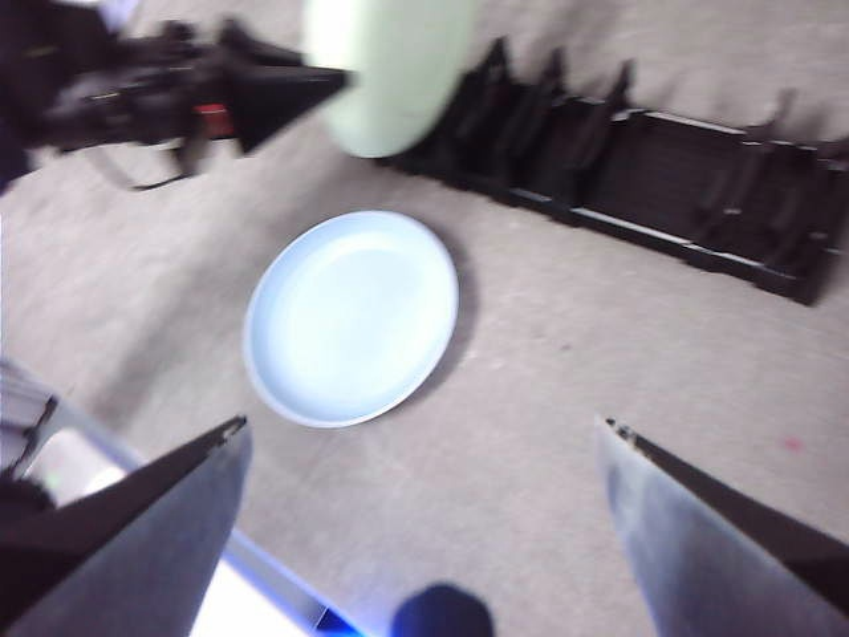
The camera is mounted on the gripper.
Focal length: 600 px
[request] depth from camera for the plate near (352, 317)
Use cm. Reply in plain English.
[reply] The estimated depth of the plate near (352, 317) from the camera is 53.2 centimeters.
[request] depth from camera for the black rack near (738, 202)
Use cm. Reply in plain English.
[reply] The estimated depth of the black rack near (738, 202) from the camera is 44.9 centimeters.
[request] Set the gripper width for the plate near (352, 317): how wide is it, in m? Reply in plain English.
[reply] The span of the plate near (352, 317) from edge to edge is 0.199 meters.
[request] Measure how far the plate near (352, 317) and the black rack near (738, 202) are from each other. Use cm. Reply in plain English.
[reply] The vector from the plate near (352, 317) to the black rack near (738, 202) has a length of 32.3 centimeters.
